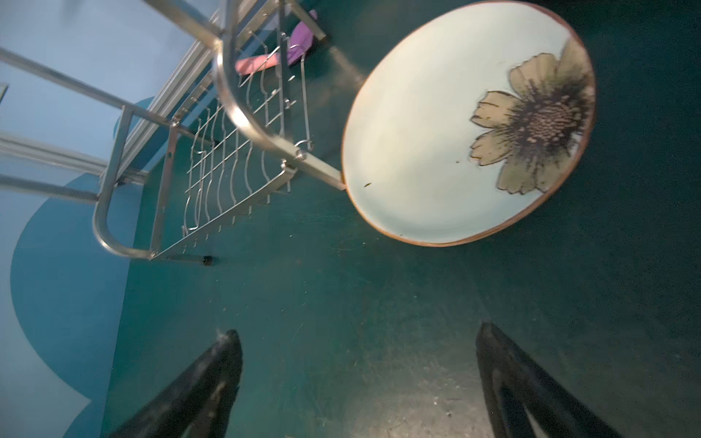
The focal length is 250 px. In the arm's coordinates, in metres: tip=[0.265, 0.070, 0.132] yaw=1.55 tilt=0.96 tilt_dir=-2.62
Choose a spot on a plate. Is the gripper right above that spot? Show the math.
Plate: at (471, 117)
Spot straight below the gripper: (445, 312)
Offset right in the image ≈ 0.040 m
Offset up in the image ≈ 0.144 m
Image right, in the arm's axes = (cos(yaw), sin(yaw)) = (cos(1.55), sin(1.55)) = (0.021, 1.000)
Image up, in the arm's axes = (-sin(yaw), cos(yaw)) = (-1.000, 0.021)
Move = offset right × image right + offset up × image up = 0.040 × (0.021, 1.000) + 0.144 × (-1.000, 0.021) = (-0.143, 0.043) m
New position = tip + move = (0.265, 0.070) + (-0.143, 0.043) = (0.122, 0.113) m
Distance to move = √((-0.143)² + 0.043²) = 0.149 m
Lined up (within 0.02 m)? 0.149 ≥ 0.02, so no
